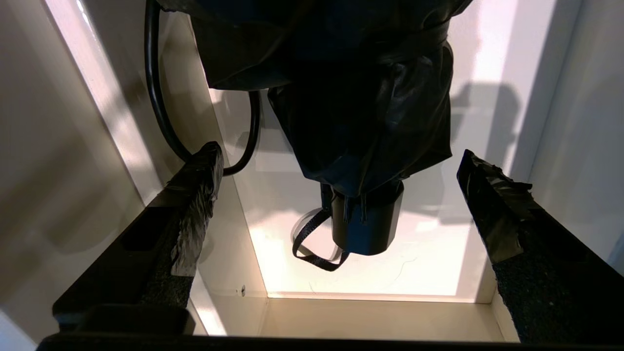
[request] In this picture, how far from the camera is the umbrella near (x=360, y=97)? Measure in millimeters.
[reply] 110 mm
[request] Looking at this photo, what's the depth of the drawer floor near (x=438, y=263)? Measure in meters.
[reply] 0.227 m
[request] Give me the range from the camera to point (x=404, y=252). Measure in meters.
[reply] 0.224 m
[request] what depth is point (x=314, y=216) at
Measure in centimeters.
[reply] 21.4 cm
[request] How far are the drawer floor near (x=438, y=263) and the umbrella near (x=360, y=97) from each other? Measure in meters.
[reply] 0.165 m
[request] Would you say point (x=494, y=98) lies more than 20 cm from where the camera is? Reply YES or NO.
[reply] NO
